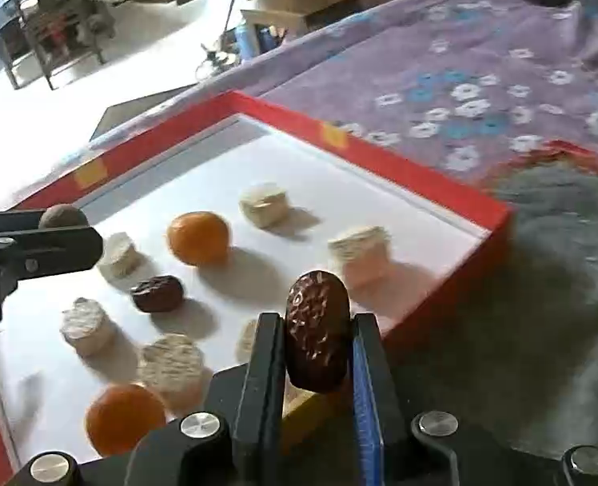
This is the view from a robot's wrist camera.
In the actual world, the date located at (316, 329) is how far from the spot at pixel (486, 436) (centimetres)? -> ~5.2 centimetres
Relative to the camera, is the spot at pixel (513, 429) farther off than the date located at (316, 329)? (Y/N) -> Y
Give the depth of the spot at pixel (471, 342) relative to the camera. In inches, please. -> ~8.2 inches
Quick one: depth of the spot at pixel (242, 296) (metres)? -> ~0.249 metres
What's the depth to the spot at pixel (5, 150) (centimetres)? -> ~228.0 centimetres
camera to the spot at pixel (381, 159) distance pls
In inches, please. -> ~11.2 inches
